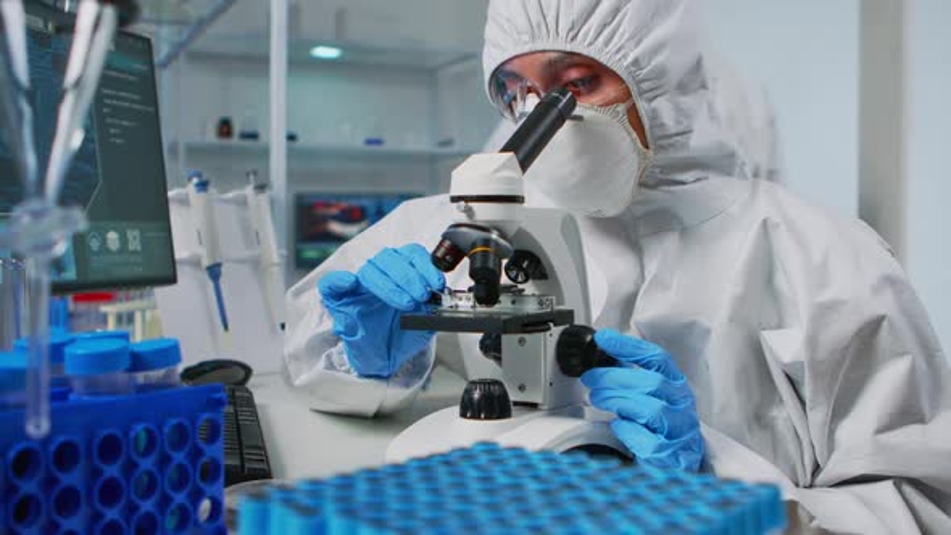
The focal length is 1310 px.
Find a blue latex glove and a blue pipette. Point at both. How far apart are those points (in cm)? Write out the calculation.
Blue latex glove: at (647, 403), depth ≈ 120.6 cm
Blue pipette: at (207, 237), depth ≈ 181.4 cm
Difference across the image ≈ 55.5 cm
Depth difference = 181.4 - 120.6 = 60.8 cm
Straight-line distance = √(difference across the image² + depth difference²) = √(55.5² + 60.8²) = 82.3 cm
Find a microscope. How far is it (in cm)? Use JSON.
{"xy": [516, 308], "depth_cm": 122.9}
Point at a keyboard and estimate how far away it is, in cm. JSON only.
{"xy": [244, 439], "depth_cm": 129.6}
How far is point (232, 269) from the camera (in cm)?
189.2
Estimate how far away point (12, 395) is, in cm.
90.4
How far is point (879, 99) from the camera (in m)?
1.711
